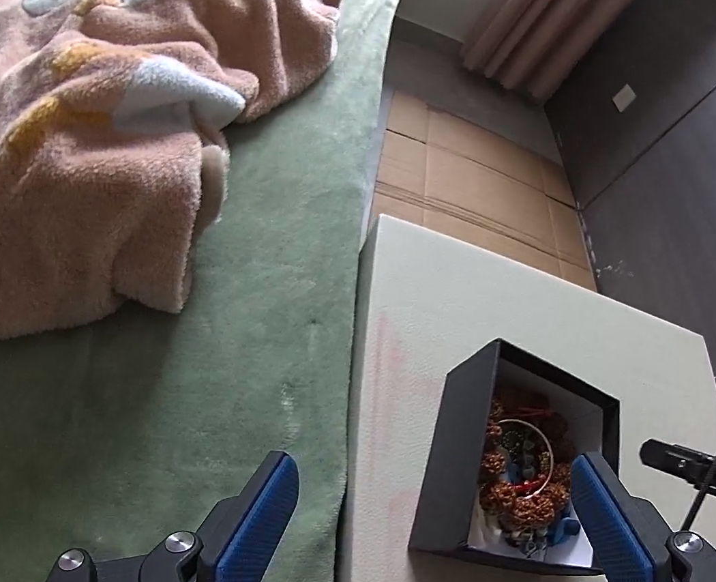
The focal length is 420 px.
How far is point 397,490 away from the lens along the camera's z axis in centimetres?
21.3

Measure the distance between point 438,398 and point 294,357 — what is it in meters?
0.092

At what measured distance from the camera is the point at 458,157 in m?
1.169

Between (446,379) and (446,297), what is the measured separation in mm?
64

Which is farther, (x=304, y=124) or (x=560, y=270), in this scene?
(x=560, y=270)

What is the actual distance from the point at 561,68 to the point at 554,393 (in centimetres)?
162.9

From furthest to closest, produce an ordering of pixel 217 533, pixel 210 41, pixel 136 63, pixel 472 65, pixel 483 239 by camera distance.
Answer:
1. pixel 472 65
2. pixel 483 239
3. pixel 210 41
4. pixel 136 63
5. pixel 217 533

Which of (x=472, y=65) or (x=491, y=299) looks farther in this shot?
(x=472, y=65)

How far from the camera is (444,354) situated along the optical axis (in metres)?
0.271

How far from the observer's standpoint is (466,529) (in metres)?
0.156

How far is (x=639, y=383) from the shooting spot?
320 millimetres

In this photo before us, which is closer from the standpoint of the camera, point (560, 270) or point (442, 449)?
point (442, 449)

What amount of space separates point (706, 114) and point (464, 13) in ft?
3.288

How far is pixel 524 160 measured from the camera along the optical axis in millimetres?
1288

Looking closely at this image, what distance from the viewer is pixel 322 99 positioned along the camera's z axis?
0.378 meters

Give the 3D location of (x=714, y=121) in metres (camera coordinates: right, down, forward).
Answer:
(0.876, -0.487, 0.725)

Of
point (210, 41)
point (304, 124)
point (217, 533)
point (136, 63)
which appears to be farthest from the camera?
point (304, 124)

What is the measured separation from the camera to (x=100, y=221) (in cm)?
17.2

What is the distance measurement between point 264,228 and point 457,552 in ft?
0.736

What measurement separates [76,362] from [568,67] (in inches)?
70.15

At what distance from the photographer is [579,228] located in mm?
1192

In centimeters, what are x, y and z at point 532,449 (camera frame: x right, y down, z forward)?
(10.7, 9.8, 23.0)

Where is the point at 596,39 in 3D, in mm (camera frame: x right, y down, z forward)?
(851, -1022, 1221)
